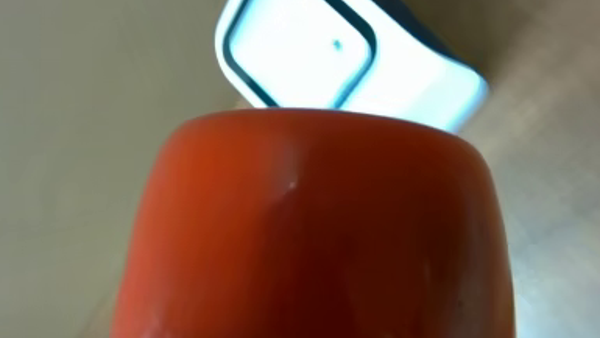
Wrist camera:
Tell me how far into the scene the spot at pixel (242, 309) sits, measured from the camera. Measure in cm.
Approx. 6.5 centimeters.
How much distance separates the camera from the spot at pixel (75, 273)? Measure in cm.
Approx. 56.3 centimeters.
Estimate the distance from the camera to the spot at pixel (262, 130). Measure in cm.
Approx. 7.4 centimeters.
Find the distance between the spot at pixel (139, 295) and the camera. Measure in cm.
Approx. 7.2 centimeters.
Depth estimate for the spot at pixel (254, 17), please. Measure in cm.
Approx. 27.3 centimeters.
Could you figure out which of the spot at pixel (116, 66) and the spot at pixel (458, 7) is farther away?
The spot at pixel (116, 66).
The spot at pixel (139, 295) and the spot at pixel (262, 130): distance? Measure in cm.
Approx. 2.9 centimeters.
